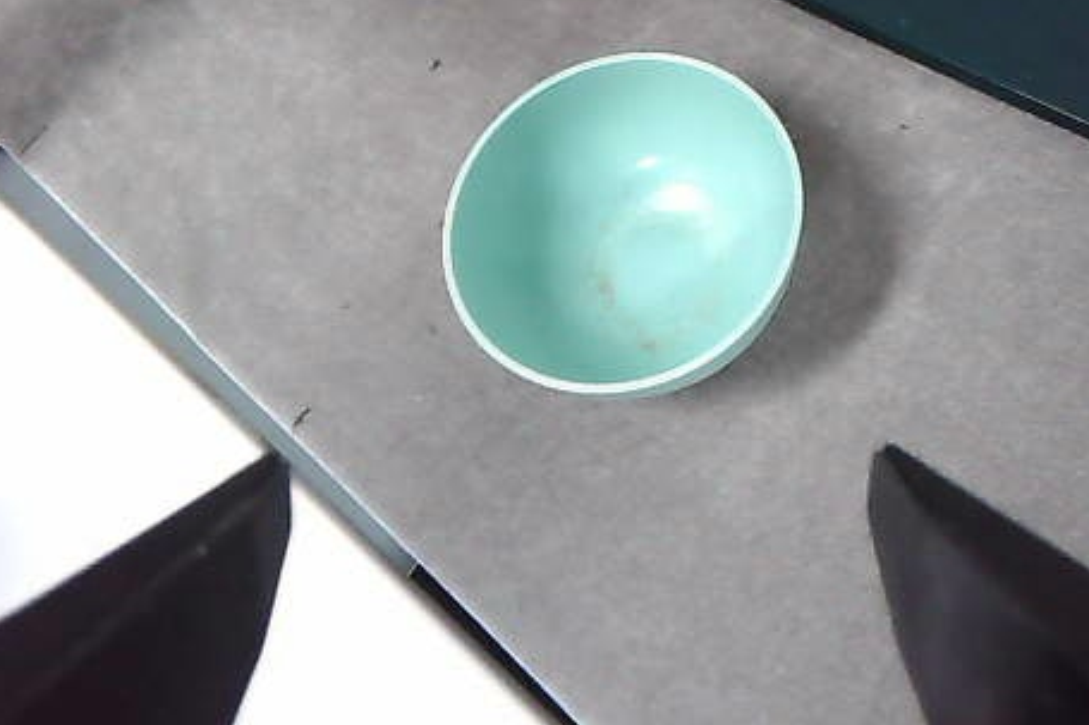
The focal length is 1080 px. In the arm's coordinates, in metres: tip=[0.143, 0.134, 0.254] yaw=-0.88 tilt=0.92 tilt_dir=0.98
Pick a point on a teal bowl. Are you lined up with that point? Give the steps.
Teal bowl: pixel (621, 228)
Spot straight below the gripper: (850, 687)
Gap right in the picture ≈ -0.064 m
Gap up in the picture ≈ 0.158 m
Picture right, in the arm's axes = (cos(yaw), sin(yaw)) = (cos(-0.88), sin(-0.88)) = (0.637, -0.771)
Picture up, in the arm's axes = (-sin(yaw), cos(yaw)) = (0.771, 0.637)
Move = gap right × picture right + gap up × picture up = -0.064 × (0.637, -0.771) + 0.158 × (0.771, 0.637) = (0.081, 0.150) m
New position = tip + move = (0.143, 0.134) + (0.081, 0.150) = (0.224, 0.284) m
Length of the move = √(0.081² + 0.150²) = 0.170 m
Lined up (within 0.02 m)? 0.170 ≥ 0.02, so no
